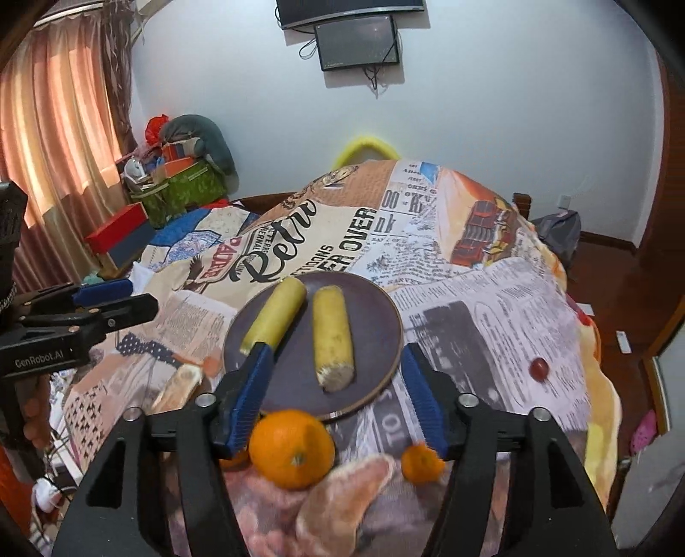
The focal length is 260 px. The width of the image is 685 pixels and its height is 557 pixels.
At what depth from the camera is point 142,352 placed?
281 mm

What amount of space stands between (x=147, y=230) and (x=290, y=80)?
1076mm

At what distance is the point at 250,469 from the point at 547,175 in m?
1.778

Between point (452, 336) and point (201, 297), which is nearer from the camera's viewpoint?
point (452, 336)

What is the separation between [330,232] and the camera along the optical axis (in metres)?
0.504

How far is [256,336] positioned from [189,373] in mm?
85

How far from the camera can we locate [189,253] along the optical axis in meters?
0.870

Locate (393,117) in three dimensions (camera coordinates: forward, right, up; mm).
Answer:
(1167, 310, 871)

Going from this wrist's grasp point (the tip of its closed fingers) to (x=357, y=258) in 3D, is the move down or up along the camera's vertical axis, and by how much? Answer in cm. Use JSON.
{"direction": "up", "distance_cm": 7.8}

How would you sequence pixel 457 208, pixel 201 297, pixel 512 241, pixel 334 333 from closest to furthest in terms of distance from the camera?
1. pixel 334 333
2. pixel 201 297
3. pixel 512 241
4. pixel 457 208

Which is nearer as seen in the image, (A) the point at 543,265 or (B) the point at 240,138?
(A) the point at 543,265

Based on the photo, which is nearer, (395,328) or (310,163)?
(395,328)

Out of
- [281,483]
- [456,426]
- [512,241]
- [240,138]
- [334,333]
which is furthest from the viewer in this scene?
[240,138]

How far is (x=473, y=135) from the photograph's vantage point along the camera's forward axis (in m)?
1.099

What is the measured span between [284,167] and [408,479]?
165.1 centimetres

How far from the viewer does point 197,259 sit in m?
0.435

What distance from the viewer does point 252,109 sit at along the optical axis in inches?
50.51

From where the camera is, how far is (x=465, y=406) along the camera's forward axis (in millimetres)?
68

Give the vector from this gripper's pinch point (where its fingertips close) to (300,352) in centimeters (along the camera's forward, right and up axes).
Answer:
(14.3, -3.7, -3.5)

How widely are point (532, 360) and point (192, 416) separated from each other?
29.9 centimetres

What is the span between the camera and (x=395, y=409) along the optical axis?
0.679 ft

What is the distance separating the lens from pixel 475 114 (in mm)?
1021

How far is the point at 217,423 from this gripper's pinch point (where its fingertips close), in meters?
0.072

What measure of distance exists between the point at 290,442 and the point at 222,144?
1724 millimetres

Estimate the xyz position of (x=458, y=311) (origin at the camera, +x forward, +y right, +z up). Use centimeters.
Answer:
(27.8, 14.1, -3.1)

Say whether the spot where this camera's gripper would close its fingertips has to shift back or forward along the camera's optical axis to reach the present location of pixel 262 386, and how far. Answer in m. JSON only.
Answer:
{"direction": "back", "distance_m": 0.031}

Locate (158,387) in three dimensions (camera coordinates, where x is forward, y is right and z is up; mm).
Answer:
(242, -205, -121)
